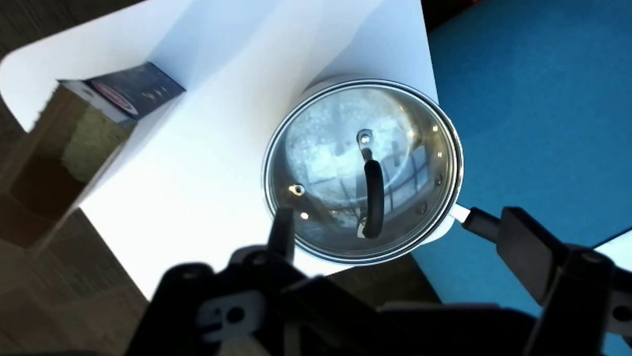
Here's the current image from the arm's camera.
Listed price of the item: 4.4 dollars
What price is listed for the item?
4.4 dollars
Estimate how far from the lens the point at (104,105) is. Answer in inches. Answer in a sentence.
The z-distance from the camera to the point at (104,105) is 10 inches.
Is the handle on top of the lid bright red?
No, the grip of the lid's handle is black.
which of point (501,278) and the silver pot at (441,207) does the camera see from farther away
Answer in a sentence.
Out of point (501,278) and the silver pot at (441,207), the one further from the camera is point (501,278).
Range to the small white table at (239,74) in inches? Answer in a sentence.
From the lens, the small white table at (239,74) is about 15 inches away.
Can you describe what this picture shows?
A pot with a clear lid sits on a white surface near an open box, with a blue surface to the right and black gripper parts along the bottom.
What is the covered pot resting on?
The pot is resting on a white tabletop.
